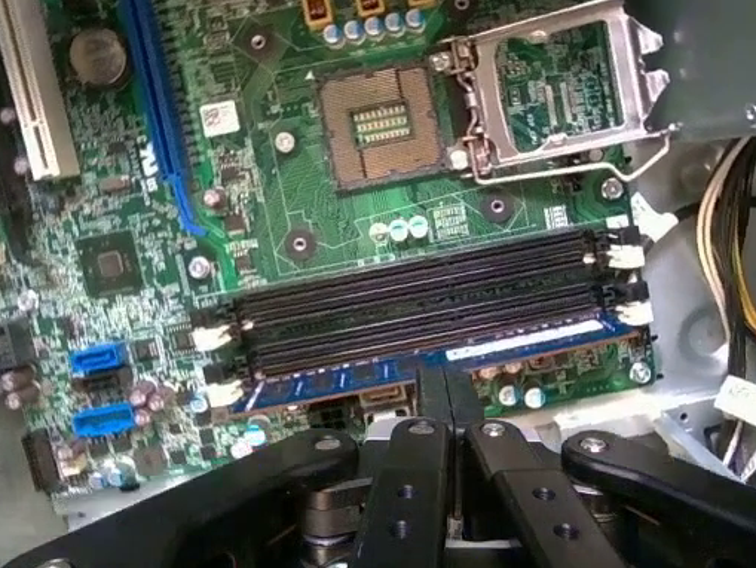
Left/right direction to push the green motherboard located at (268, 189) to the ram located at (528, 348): right.
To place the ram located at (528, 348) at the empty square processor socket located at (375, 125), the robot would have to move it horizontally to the left in the image.
